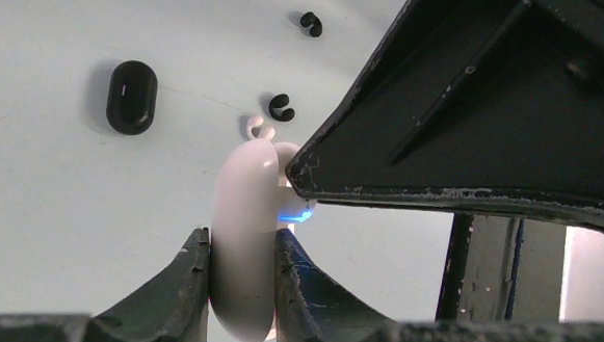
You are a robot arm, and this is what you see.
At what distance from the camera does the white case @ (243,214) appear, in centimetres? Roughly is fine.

13 centimetres

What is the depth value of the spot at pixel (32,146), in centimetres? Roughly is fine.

34 centimetres

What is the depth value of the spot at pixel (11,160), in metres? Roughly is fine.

0.33 metres

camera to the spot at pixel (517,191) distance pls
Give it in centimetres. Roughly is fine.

10 centimetres

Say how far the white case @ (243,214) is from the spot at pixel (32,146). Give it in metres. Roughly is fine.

0.29 metres

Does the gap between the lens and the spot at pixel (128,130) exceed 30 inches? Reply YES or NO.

NO

